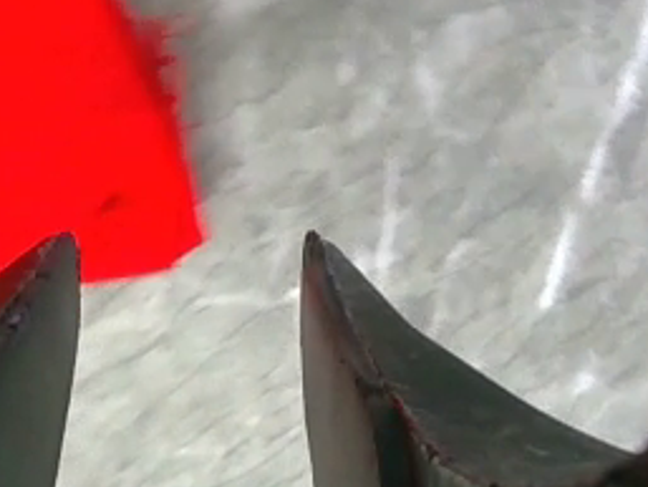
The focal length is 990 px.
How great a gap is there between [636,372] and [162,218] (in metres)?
0.130

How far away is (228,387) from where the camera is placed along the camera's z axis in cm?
23.3

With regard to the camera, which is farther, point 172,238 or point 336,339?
point 172,238

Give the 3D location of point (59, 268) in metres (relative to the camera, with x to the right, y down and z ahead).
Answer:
(-0.035, 0.003, 0.129)

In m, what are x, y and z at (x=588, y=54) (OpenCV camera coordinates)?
(0.057, -0.041, 0.219)

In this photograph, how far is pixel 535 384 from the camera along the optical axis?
0.256 metres

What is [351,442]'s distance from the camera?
93 millimetres

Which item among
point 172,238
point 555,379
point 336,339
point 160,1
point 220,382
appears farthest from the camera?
point 555,379

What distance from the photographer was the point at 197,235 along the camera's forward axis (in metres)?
0.211

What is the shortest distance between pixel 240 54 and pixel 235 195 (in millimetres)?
31

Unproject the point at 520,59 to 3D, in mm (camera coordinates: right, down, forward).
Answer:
(42, -40, 215)

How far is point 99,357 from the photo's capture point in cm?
22.1

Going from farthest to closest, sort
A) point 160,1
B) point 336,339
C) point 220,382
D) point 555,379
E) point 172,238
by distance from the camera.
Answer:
point 555,379, point 220,382, point 172,238, point 160,1, point 336,339

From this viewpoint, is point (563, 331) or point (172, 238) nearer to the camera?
point (172, 238)

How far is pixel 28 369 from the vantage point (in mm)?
112

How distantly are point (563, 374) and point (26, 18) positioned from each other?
0.513 ft

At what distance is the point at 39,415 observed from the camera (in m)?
0.118

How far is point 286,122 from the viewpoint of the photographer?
20.7 cm

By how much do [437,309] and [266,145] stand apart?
0.060 metres

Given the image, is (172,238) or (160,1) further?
(172,238)

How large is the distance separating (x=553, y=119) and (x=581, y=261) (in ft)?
0.125

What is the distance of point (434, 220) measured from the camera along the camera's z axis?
0.227 metres

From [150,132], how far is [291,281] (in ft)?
0.161
